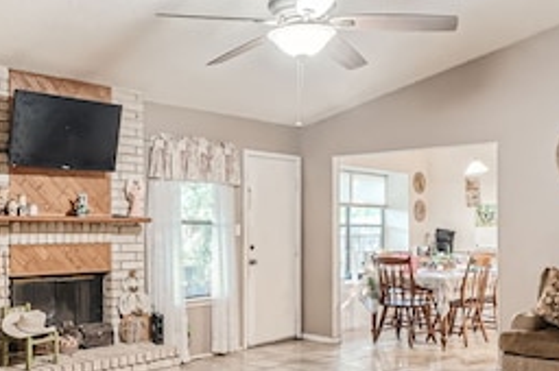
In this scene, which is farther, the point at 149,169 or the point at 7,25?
the point at 149,169

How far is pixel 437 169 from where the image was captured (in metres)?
10.5

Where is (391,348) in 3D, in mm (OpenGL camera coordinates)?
(1156, -1705, -7092)

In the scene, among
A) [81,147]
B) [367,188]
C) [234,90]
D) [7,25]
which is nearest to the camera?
[7,25]

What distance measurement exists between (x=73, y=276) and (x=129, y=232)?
2.07ft

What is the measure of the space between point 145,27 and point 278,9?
1.63 metres

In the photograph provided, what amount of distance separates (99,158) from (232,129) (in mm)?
1798

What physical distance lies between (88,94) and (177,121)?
3.37ft

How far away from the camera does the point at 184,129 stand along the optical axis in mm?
6399

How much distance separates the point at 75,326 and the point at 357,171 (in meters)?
4.78

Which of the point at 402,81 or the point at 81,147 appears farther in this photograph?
the point at 402,81

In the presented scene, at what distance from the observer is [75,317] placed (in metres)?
5.42

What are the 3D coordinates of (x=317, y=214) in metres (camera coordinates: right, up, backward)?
(0.40, -0.34, -7.51)

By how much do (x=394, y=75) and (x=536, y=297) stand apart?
2.36m

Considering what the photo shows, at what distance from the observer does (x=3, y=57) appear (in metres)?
4.83

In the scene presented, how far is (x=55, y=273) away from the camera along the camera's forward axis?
17.3 feet

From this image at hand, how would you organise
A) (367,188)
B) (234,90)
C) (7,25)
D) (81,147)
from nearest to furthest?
(7,25) → (81,147) → (234,90) → (367,188)

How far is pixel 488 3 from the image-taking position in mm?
5230

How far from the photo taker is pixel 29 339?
4558 millimetres

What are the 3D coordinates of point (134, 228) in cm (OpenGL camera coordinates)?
(-126, -37, -580)

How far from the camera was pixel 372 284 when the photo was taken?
24.8 feet

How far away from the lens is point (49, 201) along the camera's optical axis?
523 centimetres

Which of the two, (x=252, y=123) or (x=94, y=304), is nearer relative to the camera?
(x=94, y=304)
